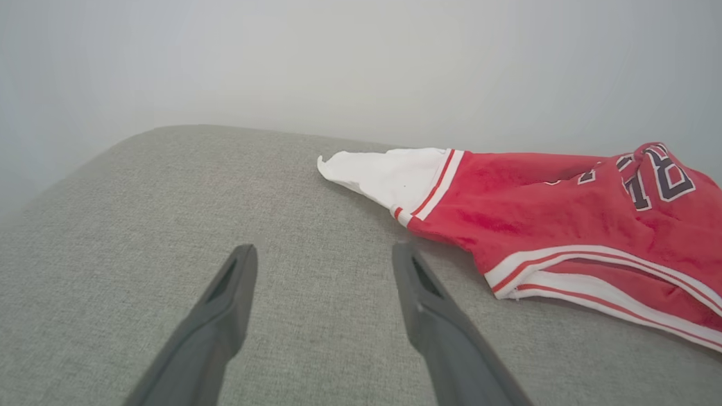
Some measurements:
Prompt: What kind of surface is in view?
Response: A grey, fabric-like surface

Prompt: The garment at x=580, y=214 — depth (mm)?
Response: 269

Prompt: Compared with point x=361, y=276, is point x=542, y=114 closer to the camera? Reply YES or NO.
Response: NO

Prompt: what depth is point x=217, y=54 at
[mm]
Response: 516

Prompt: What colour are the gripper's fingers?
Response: Dark grey

Prompt: depth of point x=308, y=231
[mm]
Response: 272

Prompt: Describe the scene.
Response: A crumpled red and white piece of clothing with dark lettering lies towards the right of a grey surface. Two gripper fingers reach in from the bottom edge, with nothing between them. Behind the surface is a plain, pale background.

